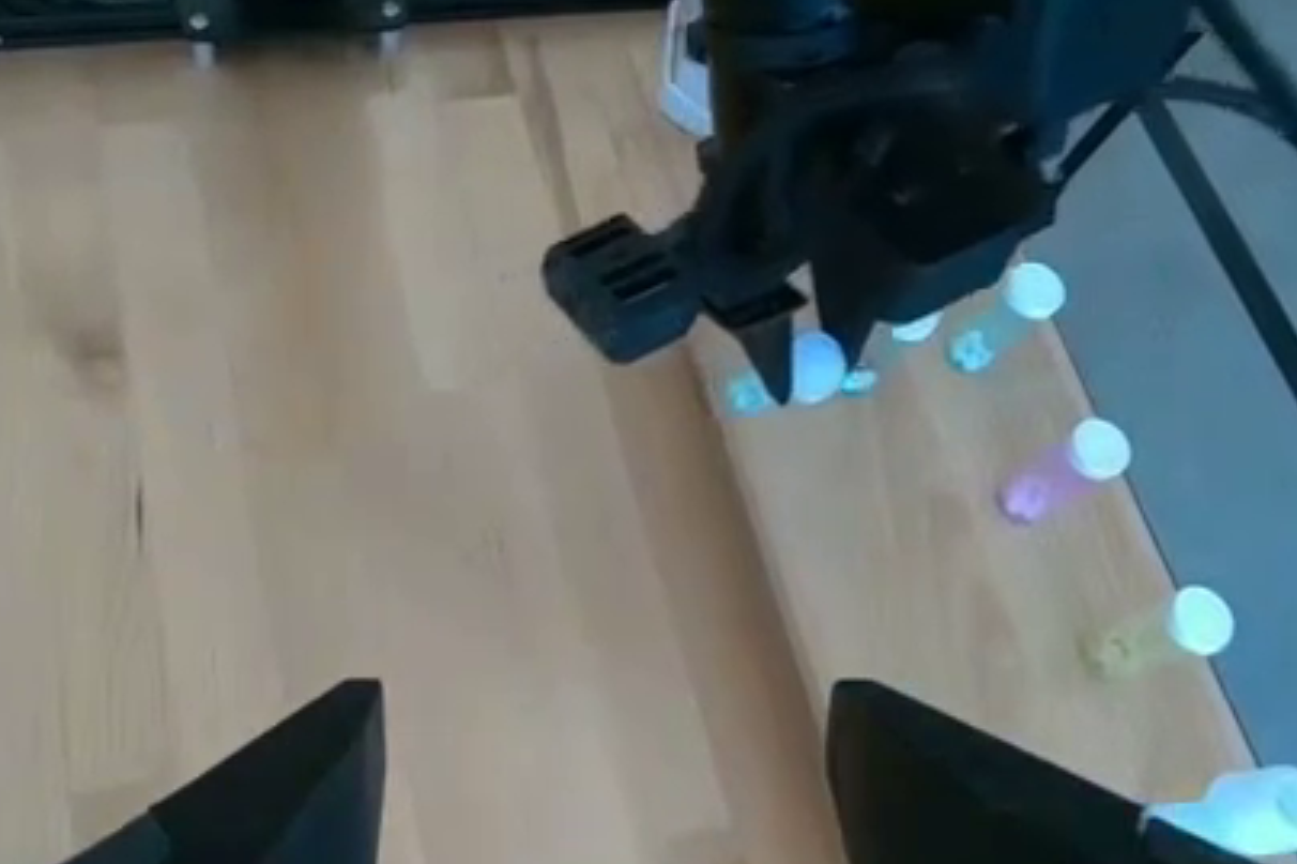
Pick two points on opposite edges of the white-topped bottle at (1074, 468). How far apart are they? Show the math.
Physical size ≈ 6.3 cm
Edge pixels: (1012, 519), (1123, 430)
Apparent size = √((1123 - 1012)² + (519 - 430)²) = 142 px
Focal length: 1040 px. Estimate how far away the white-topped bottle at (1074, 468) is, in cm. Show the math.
Distance from the camera = focal length · physical size / apparent size = 1040 · 6.3 / 142 = 46.1 cm
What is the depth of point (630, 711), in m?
0.486
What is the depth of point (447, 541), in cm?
50.4
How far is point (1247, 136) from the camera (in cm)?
192.2
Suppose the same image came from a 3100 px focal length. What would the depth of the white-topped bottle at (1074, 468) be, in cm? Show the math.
Distance from the camera = focal length · physical size / apparent size = 3100 · 6.3 / 142 = 137.5 cm
